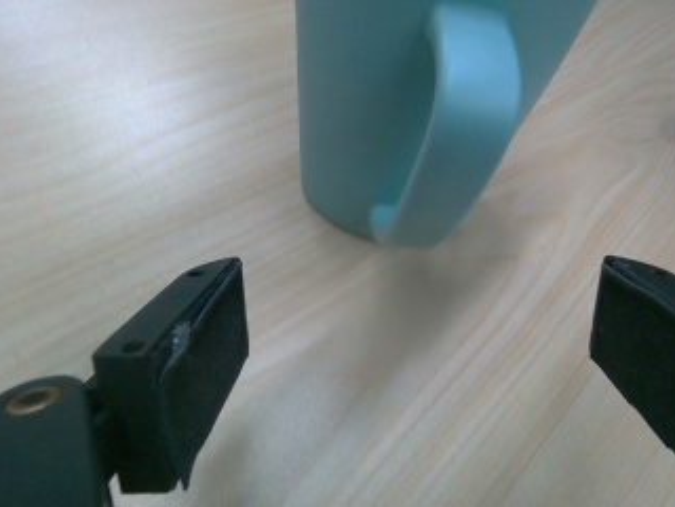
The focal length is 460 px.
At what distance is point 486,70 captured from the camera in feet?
0.282

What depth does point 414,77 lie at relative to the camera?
0.110 metres

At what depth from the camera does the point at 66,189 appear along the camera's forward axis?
0.167 meters

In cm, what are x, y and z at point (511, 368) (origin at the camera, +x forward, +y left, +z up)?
(14.9, -5.8, -3.9)

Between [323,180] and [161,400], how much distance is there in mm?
107

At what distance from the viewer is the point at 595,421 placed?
0.464ft

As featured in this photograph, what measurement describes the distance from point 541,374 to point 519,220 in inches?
2.76

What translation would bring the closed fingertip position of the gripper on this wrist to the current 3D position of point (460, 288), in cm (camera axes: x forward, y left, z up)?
(5.3, -2.6, -0.5)

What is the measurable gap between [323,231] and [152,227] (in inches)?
2.32

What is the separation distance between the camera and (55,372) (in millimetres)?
129

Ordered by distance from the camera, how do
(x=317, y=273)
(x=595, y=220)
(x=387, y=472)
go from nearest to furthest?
(x=387, y=472) < (x=317, y=273) < (x=595, y=220)

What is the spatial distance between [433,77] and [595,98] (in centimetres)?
21.4

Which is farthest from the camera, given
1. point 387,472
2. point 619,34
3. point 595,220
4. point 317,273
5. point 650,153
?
point 619,34

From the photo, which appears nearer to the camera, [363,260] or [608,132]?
[363,260]

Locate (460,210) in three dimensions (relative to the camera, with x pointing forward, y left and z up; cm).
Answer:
(10.4, -2.9, 1.0)

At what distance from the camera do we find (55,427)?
0.194 ft

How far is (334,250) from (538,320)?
0.079m

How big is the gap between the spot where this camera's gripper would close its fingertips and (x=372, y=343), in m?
0.042

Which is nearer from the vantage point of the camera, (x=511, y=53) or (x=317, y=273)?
(x=511, y=53)

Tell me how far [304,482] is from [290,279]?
6.3 centimetres

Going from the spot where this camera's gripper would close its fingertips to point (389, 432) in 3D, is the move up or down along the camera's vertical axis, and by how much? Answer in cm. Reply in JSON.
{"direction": "down", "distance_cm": 4.4}

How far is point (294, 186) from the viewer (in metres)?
0.184

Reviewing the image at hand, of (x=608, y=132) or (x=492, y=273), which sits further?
(x=608, y=132)

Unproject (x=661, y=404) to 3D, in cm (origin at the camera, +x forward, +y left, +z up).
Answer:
(7.2, -5.5, -2.6)

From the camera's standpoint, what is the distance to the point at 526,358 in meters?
0.152

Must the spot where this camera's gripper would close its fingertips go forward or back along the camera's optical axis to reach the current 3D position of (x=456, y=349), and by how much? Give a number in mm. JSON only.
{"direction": "forward", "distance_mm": 38}

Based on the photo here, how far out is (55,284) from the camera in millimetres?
145
